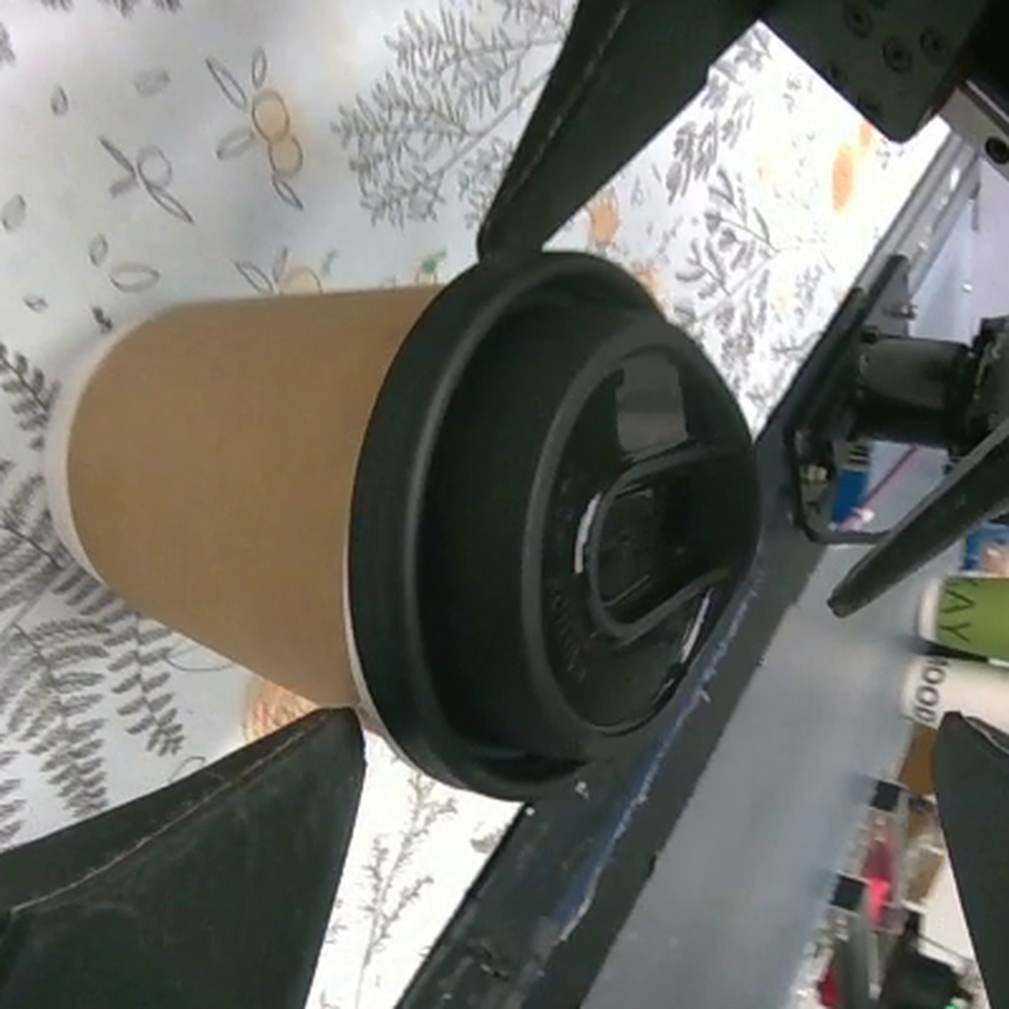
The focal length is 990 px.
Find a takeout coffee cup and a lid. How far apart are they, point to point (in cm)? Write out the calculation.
Takeout coffee cup: at (399, 498), depth ≈ 12.5 cm
Lid: at (556, 510), depth ≈ 13.4 cm
Difference in the image plane ≈ 1.9 cm
Depth difference = 13.4 − 12.5 = 0.9 cm
Distance = √(difference in the image plane² + depth difference²) = √(1.9² + 0.9²) = 2.1 cm
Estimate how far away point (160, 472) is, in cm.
15.5
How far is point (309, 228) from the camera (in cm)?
22.2
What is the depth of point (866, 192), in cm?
55.1
